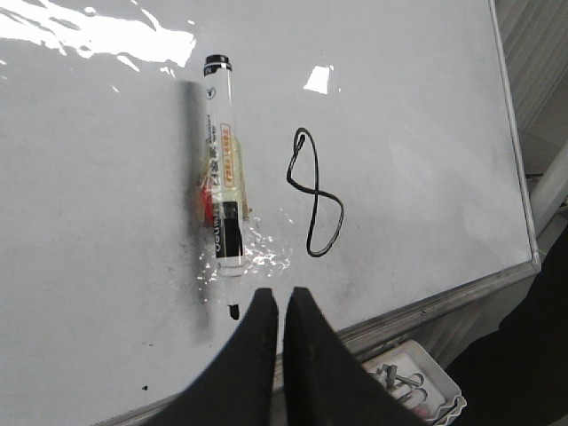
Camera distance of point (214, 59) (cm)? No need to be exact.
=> 24 centimetres.
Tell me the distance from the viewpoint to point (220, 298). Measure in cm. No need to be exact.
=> 25 centimetres.
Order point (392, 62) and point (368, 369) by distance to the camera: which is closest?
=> Point (392, 62).
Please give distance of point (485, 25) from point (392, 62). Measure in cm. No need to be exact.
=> 27 centimetres.
